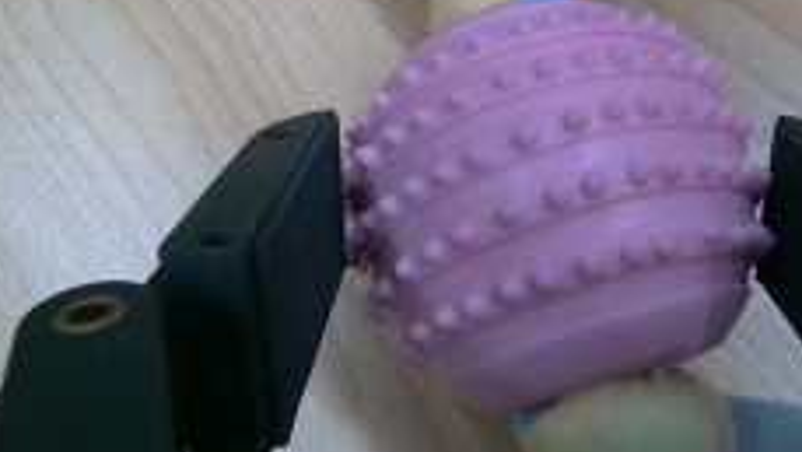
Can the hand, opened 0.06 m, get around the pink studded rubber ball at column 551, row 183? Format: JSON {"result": true}
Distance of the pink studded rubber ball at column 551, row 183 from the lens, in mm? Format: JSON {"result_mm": 79}
